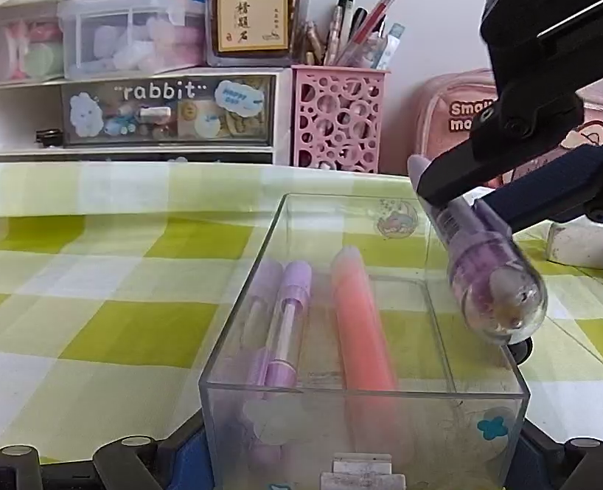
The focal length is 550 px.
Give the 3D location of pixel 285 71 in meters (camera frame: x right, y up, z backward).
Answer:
(-0.013, 0.122, -0.377)

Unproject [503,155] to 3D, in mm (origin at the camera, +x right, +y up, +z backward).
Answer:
(54, 25, -140)

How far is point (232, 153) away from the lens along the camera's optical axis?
0.347 m

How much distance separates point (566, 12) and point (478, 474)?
4.14 inches

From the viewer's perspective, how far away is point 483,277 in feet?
0.416

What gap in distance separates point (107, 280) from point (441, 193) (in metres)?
0.182

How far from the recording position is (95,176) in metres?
0.318

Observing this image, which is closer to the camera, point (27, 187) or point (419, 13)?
point (27, 187)

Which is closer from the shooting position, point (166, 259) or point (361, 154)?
point (166, 259)

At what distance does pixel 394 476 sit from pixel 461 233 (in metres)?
0.068

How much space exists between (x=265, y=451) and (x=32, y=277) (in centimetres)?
21.0

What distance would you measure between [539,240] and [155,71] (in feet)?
0.906

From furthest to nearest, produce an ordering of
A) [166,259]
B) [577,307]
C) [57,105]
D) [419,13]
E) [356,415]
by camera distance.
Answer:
[419,13] → [57,105] → [166,259] → [577,307] → [356,415]

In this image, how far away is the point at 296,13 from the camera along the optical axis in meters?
0.415

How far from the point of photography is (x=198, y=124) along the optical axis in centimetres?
34.3

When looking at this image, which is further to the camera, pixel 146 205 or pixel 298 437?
pixel 146 205

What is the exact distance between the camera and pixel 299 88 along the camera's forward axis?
0.419 metres

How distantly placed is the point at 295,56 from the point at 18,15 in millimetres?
217

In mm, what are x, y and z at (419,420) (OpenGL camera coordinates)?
(24, -36, -108)

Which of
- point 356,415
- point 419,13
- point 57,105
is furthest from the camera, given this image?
point 419,13

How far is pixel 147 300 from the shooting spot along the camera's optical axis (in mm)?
250

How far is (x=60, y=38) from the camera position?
32.2cm

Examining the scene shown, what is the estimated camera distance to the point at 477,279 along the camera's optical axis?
12.8 cm
